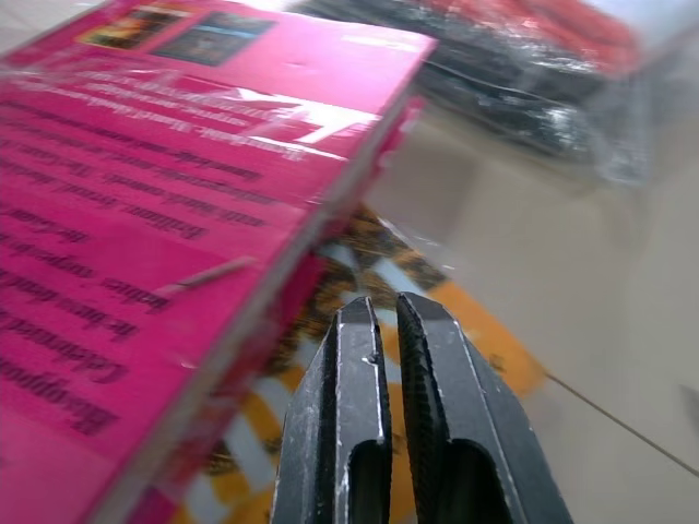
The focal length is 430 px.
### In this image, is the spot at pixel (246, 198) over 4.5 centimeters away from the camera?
Yes.

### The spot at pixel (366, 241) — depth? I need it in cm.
13.1

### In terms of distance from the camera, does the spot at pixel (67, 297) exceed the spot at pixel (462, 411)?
Yes.

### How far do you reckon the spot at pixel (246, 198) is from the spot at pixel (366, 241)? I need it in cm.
4.1

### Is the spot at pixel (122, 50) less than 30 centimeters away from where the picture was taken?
Yes.

